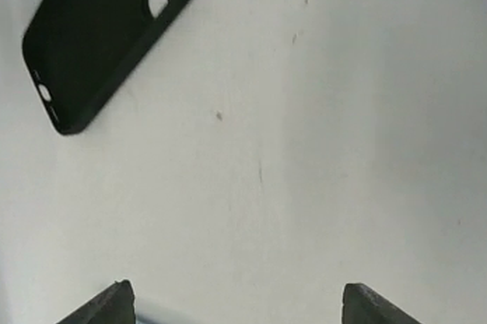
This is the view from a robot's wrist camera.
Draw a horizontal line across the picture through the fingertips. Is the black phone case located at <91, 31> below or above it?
Above.
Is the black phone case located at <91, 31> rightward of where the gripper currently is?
no
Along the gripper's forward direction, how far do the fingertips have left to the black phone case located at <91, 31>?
Approx. 20.5 centimeters.
